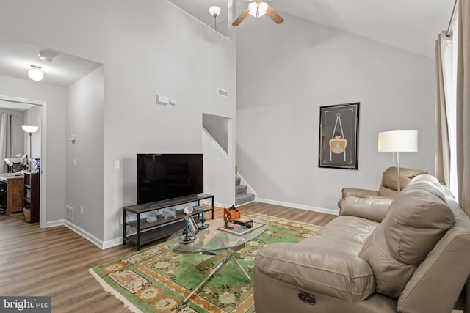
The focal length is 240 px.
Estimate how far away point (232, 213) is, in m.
2.61
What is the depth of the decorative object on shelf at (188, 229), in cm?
229.9
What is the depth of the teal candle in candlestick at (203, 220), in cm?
256.4
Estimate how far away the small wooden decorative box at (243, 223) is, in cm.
259.4
